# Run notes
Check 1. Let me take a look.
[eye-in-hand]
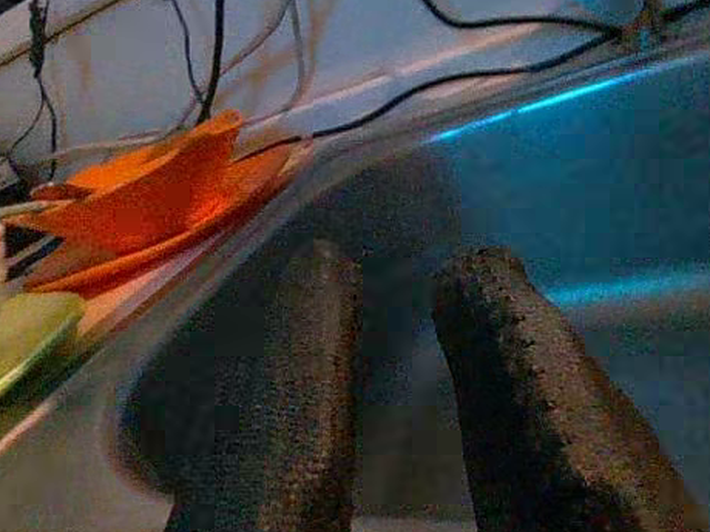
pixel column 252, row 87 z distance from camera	584 mm
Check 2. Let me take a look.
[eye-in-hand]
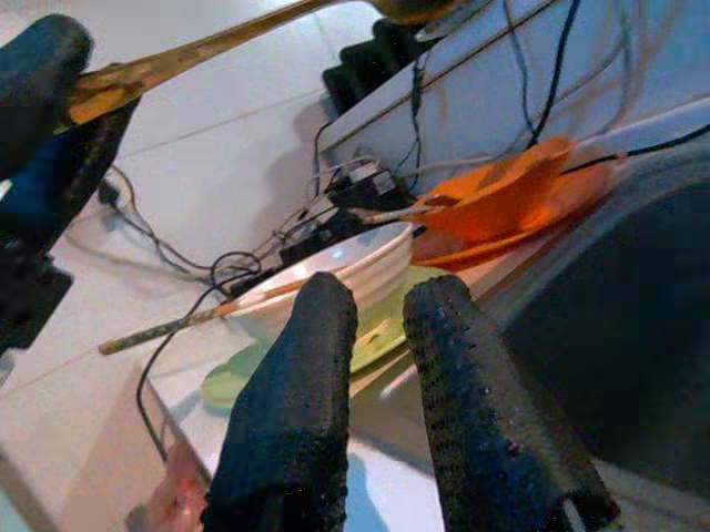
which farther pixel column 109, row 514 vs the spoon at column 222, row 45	Pixel column 109, row 514
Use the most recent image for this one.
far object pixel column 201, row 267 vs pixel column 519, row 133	Pixel column 201, row 267
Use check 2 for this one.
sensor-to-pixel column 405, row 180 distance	816 mm
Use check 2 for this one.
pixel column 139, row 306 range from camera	796 mm
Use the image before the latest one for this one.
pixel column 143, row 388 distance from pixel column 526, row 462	241 mm
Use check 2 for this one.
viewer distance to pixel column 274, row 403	63 mm
